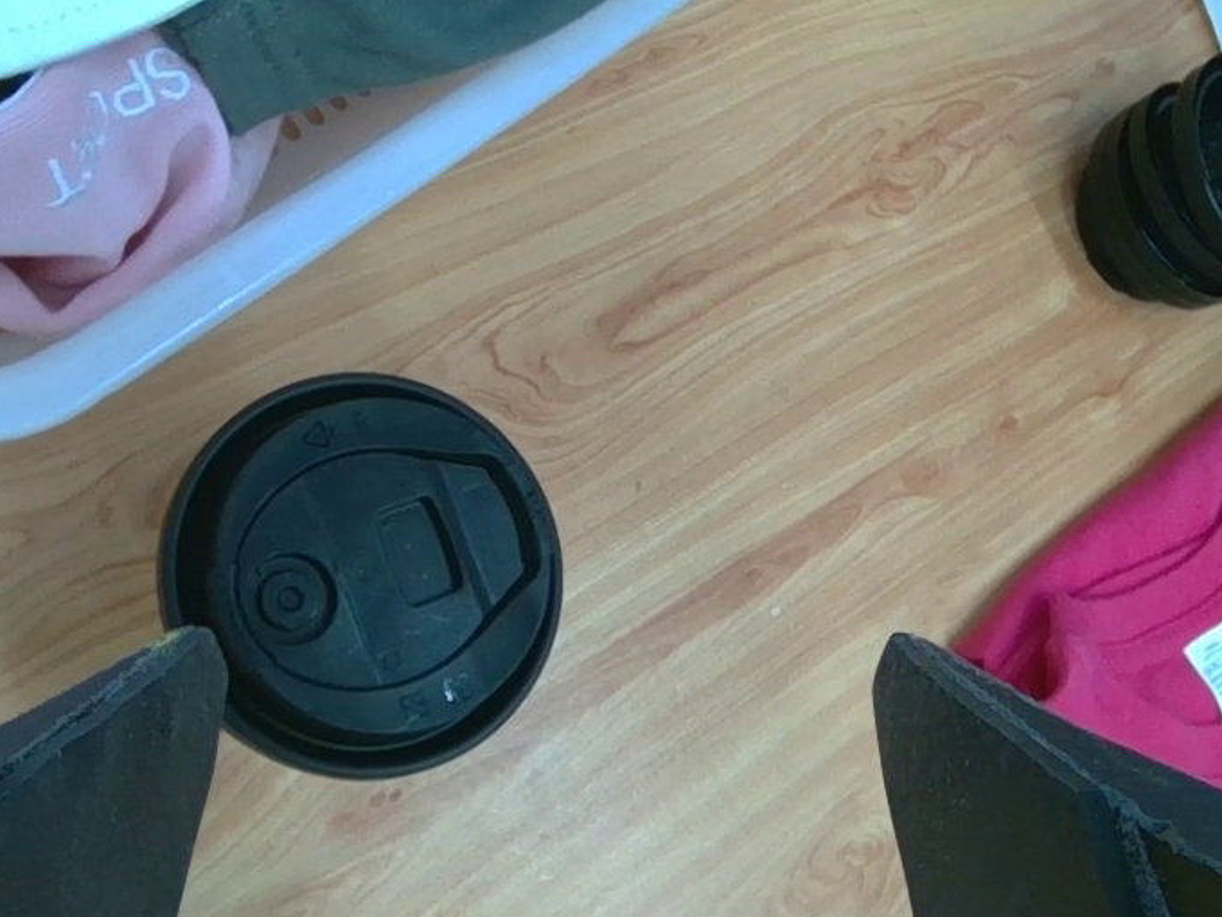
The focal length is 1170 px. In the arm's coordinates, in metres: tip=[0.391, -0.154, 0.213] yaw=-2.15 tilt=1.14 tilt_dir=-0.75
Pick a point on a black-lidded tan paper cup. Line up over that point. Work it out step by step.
Black-lidded tan paper cup: at (360, 574)
Spot straight below the gripper: (382, 719)
Error right in the image ≈ -0.006 m
Error up in the image ≈ 0.029 m
Image right, in the arm's axes = (cos(yaw), sin(yaw)) = (cos(-2.15), sin(-2.15)) = (-0.547, -0.837)
Image up, in the arm's axes = (-sin(yaw), cos(yaw)) = (0.837, -0.547)
Move = error right * image right + error up * image up = -0.006 * (-0.547, -0.837) + 0.029 * (0.837, -0.547) = (0.028, -0.011) m
Goal = tip + move = (0.391, -0.154) + (0.028, -0.011) = (0.419, -0.165) m
Distance to move = sqrt(0.028^2 + (-0.011)^2) = 0.030 m
Lined up before the move (within 0.02 m)? 0.030 >= 0.02, so no
